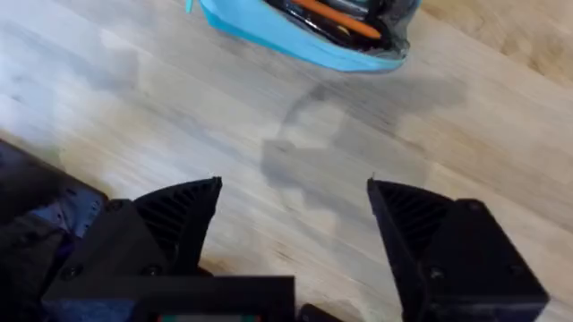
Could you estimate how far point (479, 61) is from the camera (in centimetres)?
36.3

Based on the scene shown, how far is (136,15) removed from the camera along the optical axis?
1.282ft

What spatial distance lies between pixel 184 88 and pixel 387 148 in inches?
10.10

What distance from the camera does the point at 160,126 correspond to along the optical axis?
416 mm

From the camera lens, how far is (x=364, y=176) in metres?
0.401

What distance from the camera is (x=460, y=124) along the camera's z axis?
14.89 inches

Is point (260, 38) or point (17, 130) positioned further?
point (17, 130)

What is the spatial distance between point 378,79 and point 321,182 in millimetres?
141

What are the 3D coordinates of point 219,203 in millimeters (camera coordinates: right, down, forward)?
(-93, 62, 428)

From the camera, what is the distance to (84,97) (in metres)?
0.418

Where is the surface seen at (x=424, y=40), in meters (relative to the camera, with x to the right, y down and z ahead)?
(0.149, -0.129, 0.365)

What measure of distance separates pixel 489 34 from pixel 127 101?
0.431m

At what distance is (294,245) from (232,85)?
219mm

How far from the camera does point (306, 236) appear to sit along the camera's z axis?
0.424 metres

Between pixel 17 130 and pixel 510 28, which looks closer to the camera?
pixel 510 28

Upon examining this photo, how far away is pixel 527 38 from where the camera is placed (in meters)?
0.354

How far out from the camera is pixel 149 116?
41.5 cm

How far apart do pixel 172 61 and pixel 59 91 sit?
6.24 inches

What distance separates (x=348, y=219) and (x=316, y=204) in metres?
0.045

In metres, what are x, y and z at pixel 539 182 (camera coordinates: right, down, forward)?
(0.290, 0.031, 0.382)
